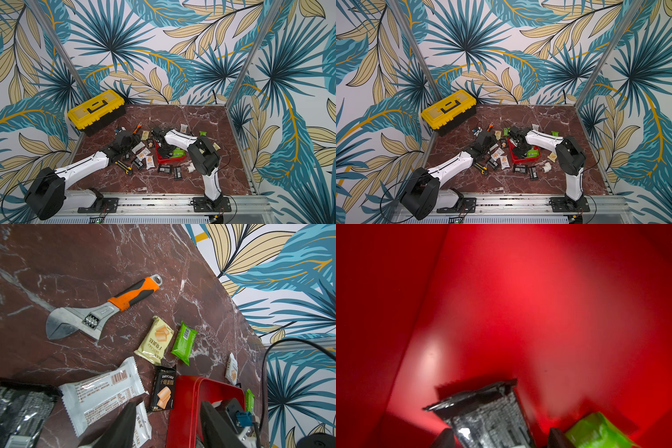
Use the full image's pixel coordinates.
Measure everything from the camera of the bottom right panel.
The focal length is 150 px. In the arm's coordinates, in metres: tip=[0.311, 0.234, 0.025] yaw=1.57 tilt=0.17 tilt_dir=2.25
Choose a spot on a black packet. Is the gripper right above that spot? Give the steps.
Black packet: at (487, 415)
Spot straight below the gripper: (501, 435)
Offset right in the picture ≈ -0.009 m
Offset up in the picture ≈ 0.022 m
Picture right, in the arm's axes = (cos(yaw), sin(yaw)) = (cos(1.57), sin(1.57)) = (0.001, 1.000)
Picture up, in the arm's axes = (-sin(yaw), cos(yaw)) = (-1.000, 0.001)
Move = offset right × picture right + offset up × picture up = -0.009 × (0.001, 1.000) + 0.022 × (-1.000, 0.001) = (-0.022, -0.009) m
Target = tip + move = (0.311, 0.234) + (-0.022, -0.009) = (0.289, 0.225) m
Length of the move = √((-0.022)² + (-0.009)²) = 0.024 m
Lined up (within 0.02 m)? 0.024 ≥ 0.02, so no
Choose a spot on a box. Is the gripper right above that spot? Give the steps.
Box: at (521, 289)
Spot straight below the gripper: (501, 435)
Offset right in the picture ≈ 0.010 m
Offset up in the picture ≈ 0.082 m
Picture right, in the arm's axes = (cos(yaw), sin(yaw)) = (cos(1.57), sin(1.57)) = (0.001, 1.000)
Picture up, in the arm's axes = (-sin(yaw), cos(yaw)) = (-1.000, 0.001)
Move = offset right × picture right + offset up × picture up = 0.010 × (0.001, 1.000) + 0.082 × (-1.000, 0.001) = (-0.082, 0.010) m
Target = tip + move = (0.311, 0.234) + (-0.082, 0.010) = (0.229, 0.244) m
Length of the move = √((-0.082)² + 0.010²) = 0.083 m
Lined up (within 0.02 m)? 0.083 ≥ 0.02, so no
